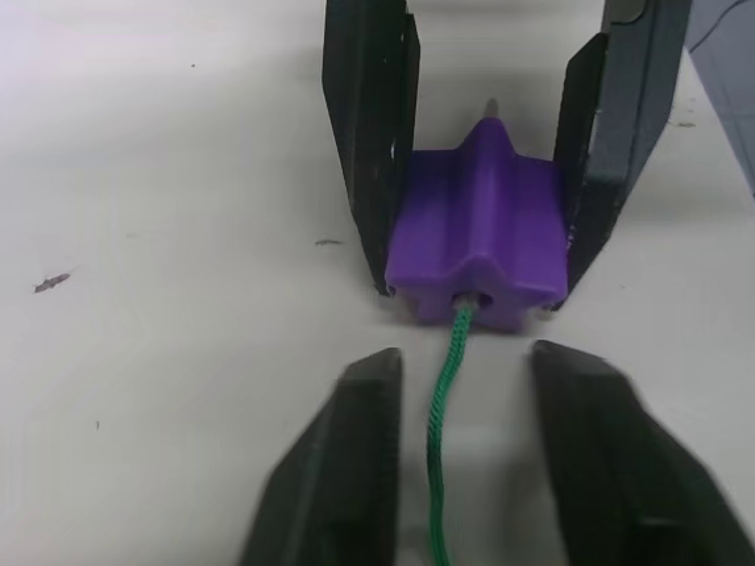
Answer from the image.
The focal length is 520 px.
Query: Verify: width of the purple block at [478, 229] > 5 cm? True or false?
Result: False
